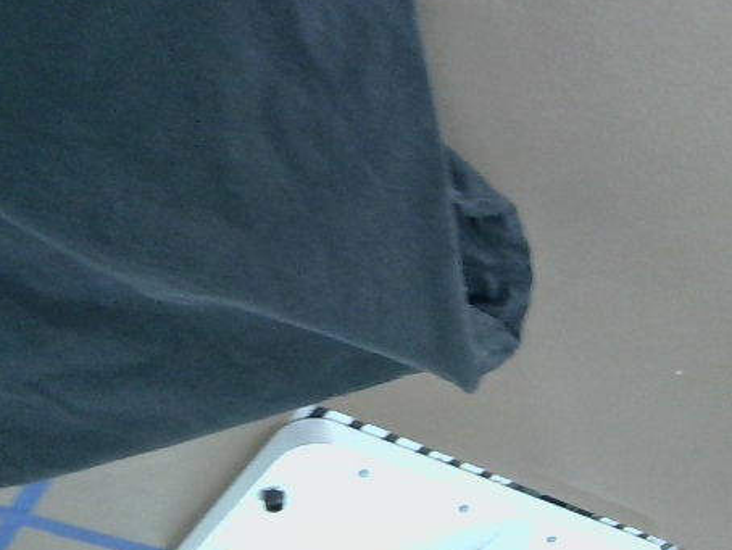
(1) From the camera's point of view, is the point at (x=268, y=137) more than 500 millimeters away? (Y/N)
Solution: N.
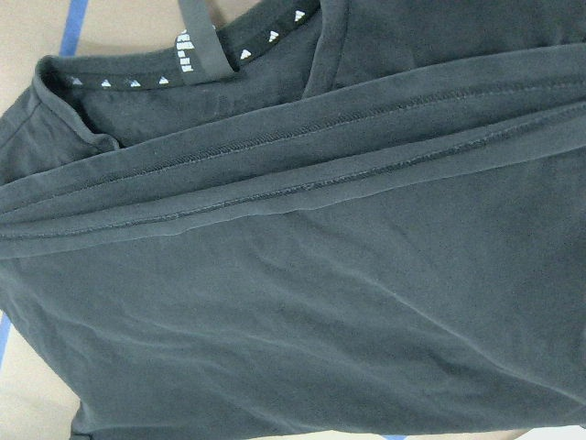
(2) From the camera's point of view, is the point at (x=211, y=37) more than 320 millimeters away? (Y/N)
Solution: N.
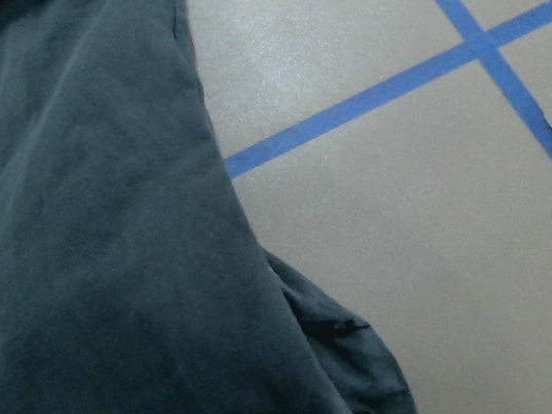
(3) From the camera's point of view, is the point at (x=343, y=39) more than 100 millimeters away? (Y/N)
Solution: Y.
